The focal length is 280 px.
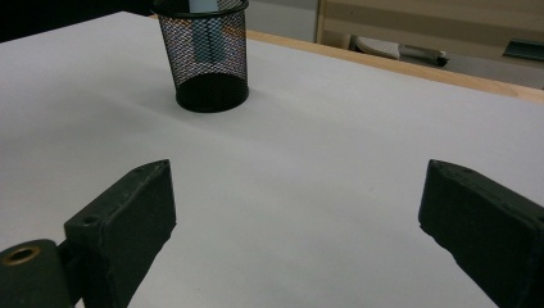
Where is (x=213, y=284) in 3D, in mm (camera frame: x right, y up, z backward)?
(-33, -75, -159)

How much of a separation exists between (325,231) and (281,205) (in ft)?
0.117

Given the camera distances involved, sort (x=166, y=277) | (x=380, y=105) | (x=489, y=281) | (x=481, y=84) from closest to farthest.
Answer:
(x=489, y=281)
(x=166, y=277)
(x=380, y=105)
(x=481, y=84)

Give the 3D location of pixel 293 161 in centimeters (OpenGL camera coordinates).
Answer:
(1.8, -0.6, -23.8)

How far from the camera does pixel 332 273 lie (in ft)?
0.538

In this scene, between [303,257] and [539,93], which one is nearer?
[303,257]

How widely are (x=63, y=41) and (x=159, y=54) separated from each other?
0.595 ft

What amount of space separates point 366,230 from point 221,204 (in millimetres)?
102

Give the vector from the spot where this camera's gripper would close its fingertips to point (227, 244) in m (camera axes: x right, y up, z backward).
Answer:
(-0.037, -0.051, -0.065)

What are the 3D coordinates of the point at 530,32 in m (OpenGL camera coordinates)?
(0.966, 0.451, -1.036)

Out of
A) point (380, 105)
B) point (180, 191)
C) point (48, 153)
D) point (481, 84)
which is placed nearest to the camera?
point (180, 191)

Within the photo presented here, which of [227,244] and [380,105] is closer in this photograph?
[227,244]

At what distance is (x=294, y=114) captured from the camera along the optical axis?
11.47 inches

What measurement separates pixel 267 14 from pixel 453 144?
148.7 cm

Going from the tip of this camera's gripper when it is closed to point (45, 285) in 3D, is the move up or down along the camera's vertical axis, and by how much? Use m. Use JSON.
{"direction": "down", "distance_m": 0.016}

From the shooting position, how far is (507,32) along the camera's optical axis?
3.514 ft

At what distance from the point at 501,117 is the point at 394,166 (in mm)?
155

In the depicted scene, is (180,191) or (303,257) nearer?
(303,257)

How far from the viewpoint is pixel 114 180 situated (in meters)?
0.218

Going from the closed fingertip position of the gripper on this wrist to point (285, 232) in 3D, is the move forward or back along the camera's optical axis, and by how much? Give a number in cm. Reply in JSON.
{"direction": "forward", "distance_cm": 7.2}

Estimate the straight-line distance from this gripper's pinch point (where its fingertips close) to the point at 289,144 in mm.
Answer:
143

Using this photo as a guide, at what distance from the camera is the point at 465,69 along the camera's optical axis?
1.782m

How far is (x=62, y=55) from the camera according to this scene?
0.409m

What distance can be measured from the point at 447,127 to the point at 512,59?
120.7cm

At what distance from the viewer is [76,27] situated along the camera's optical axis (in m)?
0.509

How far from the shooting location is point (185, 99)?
11.46 inches

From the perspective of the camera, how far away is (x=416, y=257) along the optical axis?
0.172m
